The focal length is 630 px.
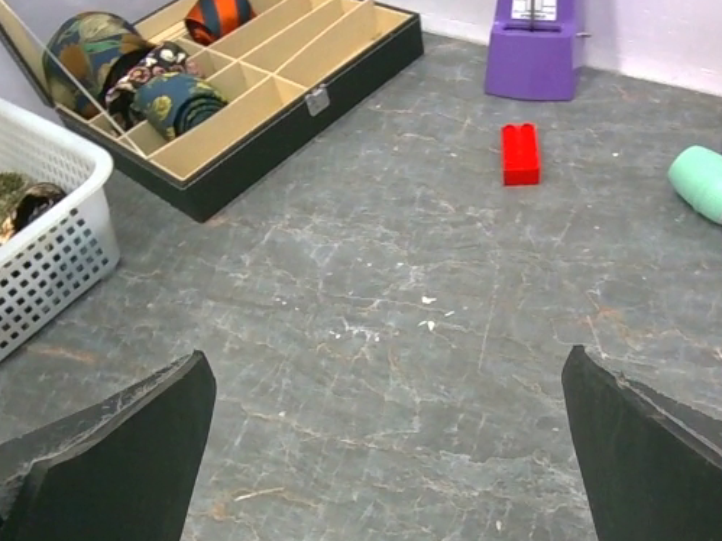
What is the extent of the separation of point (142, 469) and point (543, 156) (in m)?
0.53

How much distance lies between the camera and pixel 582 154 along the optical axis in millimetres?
572

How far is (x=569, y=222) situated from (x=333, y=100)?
28.0cm

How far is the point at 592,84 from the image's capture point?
638 millimetres

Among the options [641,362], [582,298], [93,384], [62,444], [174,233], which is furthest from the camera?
[174,233]

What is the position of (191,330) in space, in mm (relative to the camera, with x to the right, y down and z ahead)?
(-138, 50, 518)

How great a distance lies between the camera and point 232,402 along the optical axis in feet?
1.52

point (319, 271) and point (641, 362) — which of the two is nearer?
point (641, 362)

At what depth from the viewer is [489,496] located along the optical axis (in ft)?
1.25

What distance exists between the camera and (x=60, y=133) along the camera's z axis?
559 millimetres

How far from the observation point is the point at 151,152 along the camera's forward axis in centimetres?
66.2

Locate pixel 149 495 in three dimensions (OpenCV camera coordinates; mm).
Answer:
(-37, 40, 111)

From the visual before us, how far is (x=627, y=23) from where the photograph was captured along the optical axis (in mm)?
620

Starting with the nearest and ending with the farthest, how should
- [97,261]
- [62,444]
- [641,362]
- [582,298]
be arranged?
[62,444] < [641,362] < [582,298] < [97,261]

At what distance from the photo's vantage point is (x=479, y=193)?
1.846 feet

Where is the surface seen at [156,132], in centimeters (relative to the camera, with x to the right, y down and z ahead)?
(-20.7, -14.1, 65.6)

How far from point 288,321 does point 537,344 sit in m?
0.20

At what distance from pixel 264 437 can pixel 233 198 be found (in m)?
0.27

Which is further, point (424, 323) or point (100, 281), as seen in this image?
point (100, 281)

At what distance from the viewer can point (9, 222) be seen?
579 mm

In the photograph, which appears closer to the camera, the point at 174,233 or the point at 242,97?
the point at 174,233

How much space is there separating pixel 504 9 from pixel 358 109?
0.587 ft

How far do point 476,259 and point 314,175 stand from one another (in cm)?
19.8
